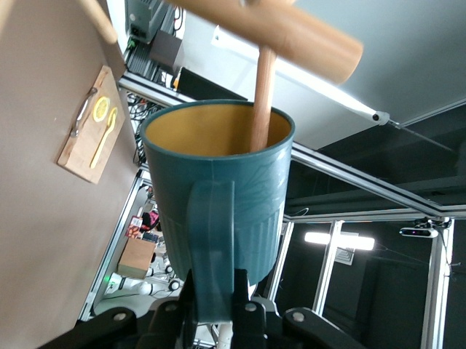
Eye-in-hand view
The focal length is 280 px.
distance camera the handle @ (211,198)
Looks like 10.3 centimetres.
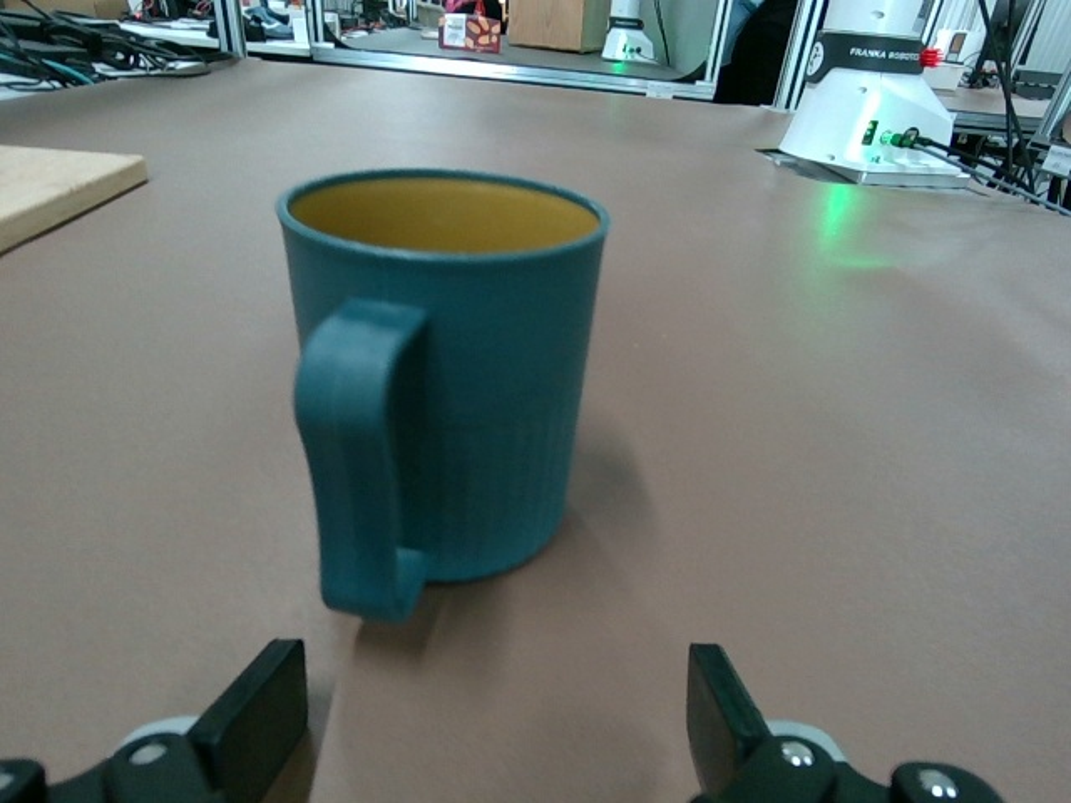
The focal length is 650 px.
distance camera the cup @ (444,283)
Looks like 13.2 centimetres.
